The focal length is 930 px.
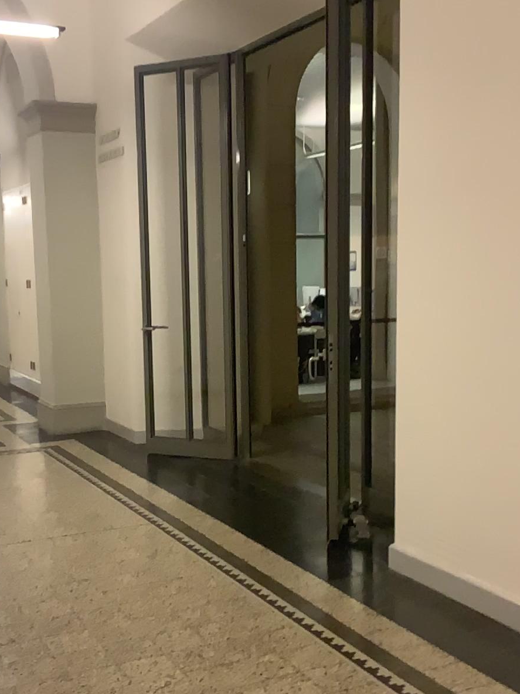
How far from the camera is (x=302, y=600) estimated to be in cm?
427

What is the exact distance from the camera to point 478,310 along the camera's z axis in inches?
161

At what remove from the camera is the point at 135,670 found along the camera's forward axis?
3.50 metres

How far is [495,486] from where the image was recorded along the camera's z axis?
4041 mm

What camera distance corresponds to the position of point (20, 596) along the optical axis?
4271 millimetres

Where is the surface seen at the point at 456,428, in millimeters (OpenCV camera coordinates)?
(890, 373, 4253)

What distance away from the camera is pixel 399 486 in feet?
15.2

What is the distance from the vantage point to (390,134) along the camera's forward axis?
4.63 meters

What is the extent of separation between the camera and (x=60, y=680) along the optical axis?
3.41 meters

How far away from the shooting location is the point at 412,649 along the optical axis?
3.69 m
